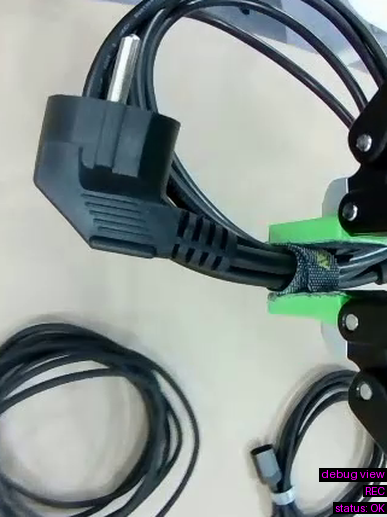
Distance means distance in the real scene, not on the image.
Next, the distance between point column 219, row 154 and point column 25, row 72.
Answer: 143 mm
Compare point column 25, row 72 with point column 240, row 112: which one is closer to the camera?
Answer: point column 25, row 72
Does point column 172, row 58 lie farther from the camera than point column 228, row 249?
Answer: yes
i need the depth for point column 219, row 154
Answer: 305 mm
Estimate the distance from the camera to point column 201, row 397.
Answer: 288 mm
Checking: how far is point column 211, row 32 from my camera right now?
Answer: 306 mm
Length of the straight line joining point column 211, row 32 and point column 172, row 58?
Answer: 47 mm
